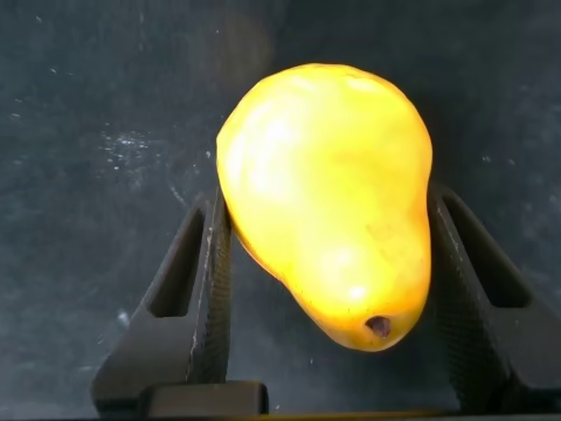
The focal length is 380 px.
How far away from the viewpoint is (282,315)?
0.192 meters

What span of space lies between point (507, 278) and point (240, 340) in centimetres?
14.8

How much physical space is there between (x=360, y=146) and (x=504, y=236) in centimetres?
12.5

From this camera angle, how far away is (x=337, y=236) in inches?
3.15

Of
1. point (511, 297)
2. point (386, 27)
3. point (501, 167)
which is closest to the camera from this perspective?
point (511, 297)

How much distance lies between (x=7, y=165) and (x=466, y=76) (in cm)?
18.9

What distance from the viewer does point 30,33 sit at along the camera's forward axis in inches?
5.40

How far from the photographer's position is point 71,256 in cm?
17.5

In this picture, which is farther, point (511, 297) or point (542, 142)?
point (542, 142)

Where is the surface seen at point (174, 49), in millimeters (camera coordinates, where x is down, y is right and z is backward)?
(-59, -39, -140)

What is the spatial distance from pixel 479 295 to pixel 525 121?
112 millimetres

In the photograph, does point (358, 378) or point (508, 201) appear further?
point (358, 378)

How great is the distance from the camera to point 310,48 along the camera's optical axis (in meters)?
0.140

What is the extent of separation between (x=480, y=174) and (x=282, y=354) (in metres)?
0.134

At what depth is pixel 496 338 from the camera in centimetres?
6.7

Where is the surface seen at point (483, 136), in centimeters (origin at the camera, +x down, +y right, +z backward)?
(-3.1, 8.5, -15.5)

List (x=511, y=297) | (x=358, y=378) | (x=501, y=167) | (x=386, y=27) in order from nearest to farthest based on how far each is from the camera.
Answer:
(x=511, y=297) → (x=386, y=27) → (x=501, y=167) → (x=358, y=378)

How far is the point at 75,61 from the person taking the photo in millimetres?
141

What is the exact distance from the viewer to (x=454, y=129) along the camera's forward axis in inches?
6.03

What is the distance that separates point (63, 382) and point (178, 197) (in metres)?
0.133

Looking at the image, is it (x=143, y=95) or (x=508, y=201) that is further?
(x=508, y=201)

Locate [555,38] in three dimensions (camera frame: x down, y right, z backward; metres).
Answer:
(-0.065, 0.104, -0.139)

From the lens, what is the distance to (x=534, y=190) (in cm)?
16.6
